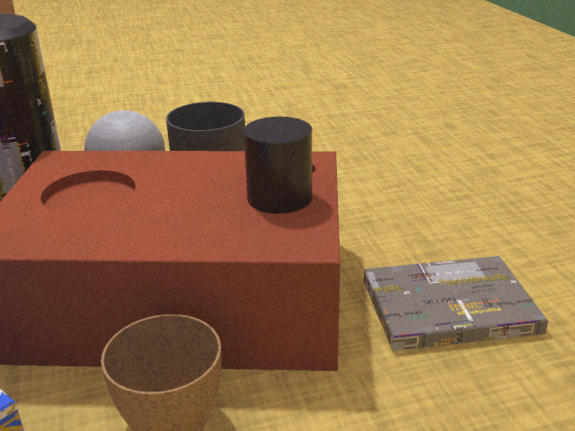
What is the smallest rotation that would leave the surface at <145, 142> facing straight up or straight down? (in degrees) 62
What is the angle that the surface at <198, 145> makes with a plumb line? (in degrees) 0
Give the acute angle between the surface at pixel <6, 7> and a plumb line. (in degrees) 0
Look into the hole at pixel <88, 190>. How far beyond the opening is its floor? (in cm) 0.6
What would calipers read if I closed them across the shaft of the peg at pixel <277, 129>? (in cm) 3.3
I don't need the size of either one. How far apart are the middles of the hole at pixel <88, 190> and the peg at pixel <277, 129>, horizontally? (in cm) 10.2
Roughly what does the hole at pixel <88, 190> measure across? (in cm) 4.9
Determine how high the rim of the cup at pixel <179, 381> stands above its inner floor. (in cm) 3.7
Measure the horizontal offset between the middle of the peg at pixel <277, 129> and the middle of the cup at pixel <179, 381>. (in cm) 10.3
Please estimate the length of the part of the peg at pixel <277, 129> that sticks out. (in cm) 3.8
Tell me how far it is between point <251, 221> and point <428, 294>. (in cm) 10.7
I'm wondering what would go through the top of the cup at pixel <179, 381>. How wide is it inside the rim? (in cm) 4.7
